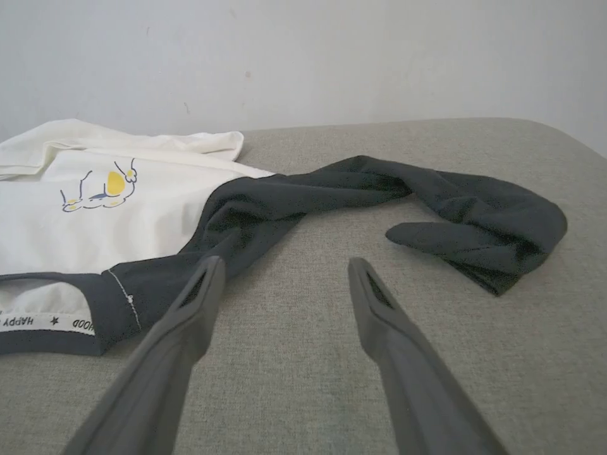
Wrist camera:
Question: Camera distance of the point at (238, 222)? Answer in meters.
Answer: 0.223 m

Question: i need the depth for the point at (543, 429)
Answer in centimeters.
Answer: 14.5 cm

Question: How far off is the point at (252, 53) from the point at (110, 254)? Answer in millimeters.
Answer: 427 mm

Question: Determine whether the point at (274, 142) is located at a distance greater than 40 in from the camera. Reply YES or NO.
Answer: NO

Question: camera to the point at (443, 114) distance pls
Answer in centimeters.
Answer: 57.0 cm

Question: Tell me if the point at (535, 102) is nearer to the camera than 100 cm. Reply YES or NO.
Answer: YES

